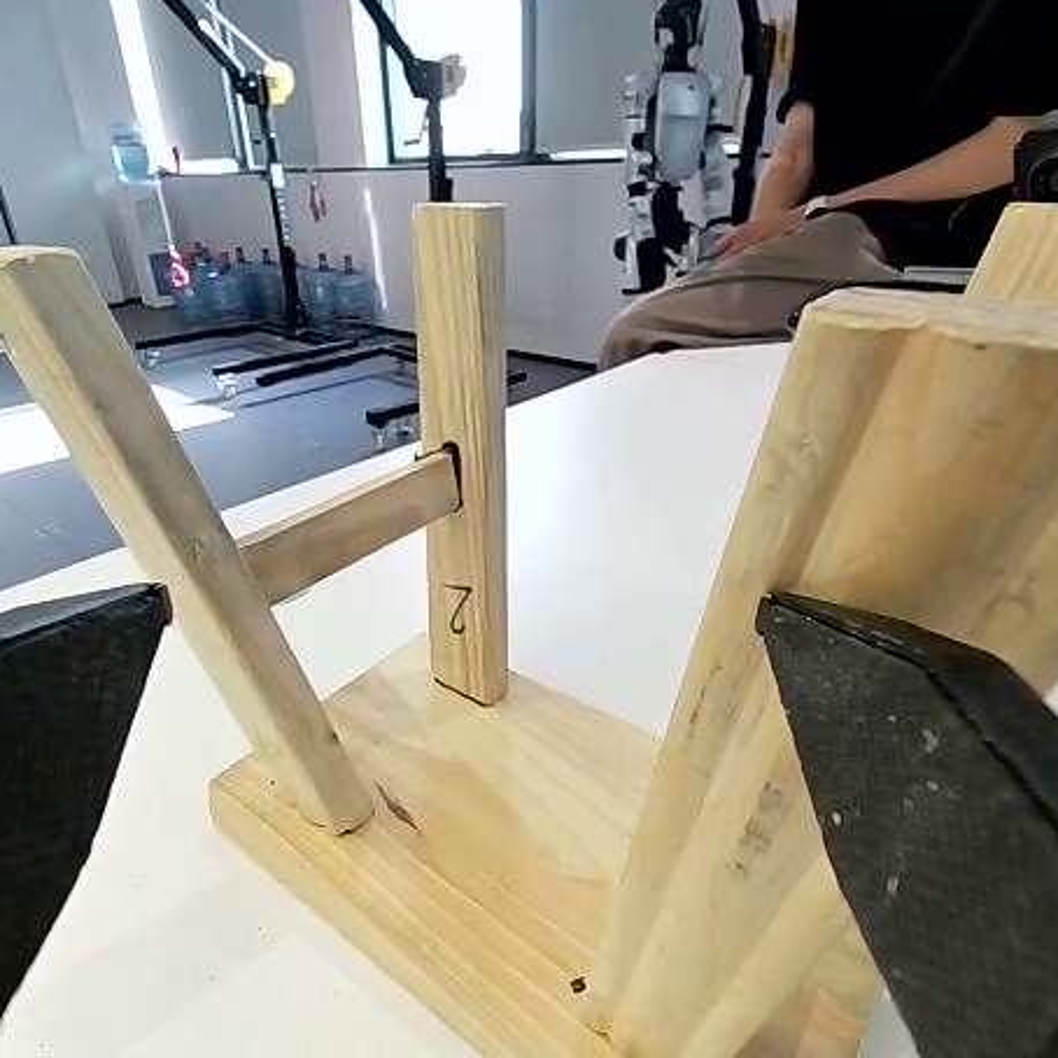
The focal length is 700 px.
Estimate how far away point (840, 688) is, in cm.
7.6
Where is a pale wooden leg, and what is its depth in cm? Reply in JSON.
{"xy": [977, 488], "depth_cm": 7.8}
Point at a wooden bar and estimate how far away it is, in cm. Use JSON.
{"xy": [313, 544], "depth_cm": 21.3}
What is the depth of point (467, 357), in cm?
23.2
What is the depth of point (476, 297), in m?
0.219
